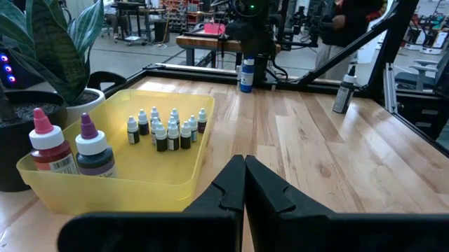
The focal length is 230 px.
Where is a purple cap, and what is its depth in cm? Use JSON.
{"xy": [89, 133], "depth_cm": 22.2}
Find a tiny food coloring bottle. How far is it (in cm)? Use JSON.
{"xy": [133, 129], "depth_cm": 38.5}
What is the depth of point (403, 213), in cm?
29.5
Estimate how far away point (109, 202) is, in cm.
23.5
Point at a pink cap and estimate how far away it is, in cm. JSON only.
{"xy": [43, 125], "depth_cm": 22.6}
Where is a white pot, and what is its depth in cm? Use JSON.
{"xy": [75, 110], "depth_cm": 34.1}
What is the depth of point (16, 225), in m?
0.247
